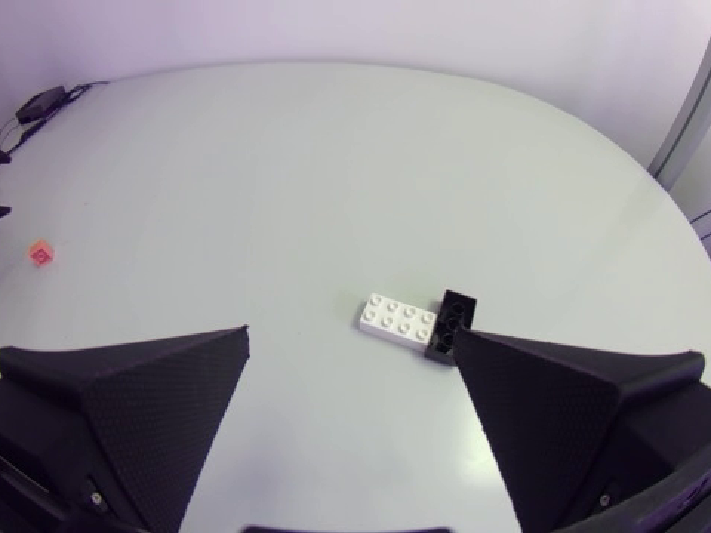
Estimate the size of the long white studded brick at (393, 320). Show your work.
Physical size ≈ 6.0 cm
Opposite edges: (364, 310), (429, 333)
Size in pixels = sqrt((429 - 364)^2 + (333 - 310)^2) = 69 px
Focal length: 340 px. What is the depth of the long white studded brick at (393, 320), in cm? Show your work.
Depth = focal length * physical size / size in pixels = 340 * 6.0 / 69 = 29.6 cm
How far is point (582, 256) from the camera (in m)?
0.351
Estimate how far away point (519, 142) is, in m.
0.487
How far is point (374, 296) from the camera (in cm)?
29.7
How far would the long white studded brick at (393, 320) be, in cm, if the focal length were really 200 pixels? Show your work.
Depth = focal length * physical size / size in pixels = 200 * 6.0 / 69 = 17.4 cm
